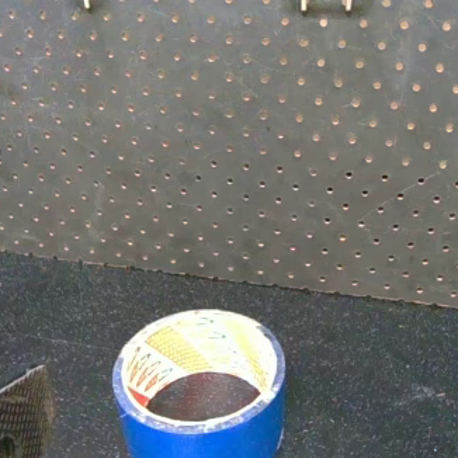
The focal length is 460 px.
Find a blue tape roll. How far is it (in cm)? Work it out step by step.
Pixel: (222, 447)
Edge pixels: (115, 394), (284, 394)
Size in the image = 284 - 115 = 169 px
Actual size ~ 8.7 cm
Distance = focal length * actual size / size in the image = 460 * 8.7 / 169 = 23.7 cm
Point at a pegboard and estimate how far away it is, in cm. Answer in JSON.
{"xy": [441, 146], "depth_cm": 31.7}
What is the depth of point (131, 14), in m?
0.32
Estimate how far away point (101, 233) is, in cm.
40.8
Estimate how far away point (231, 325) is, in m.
0.28
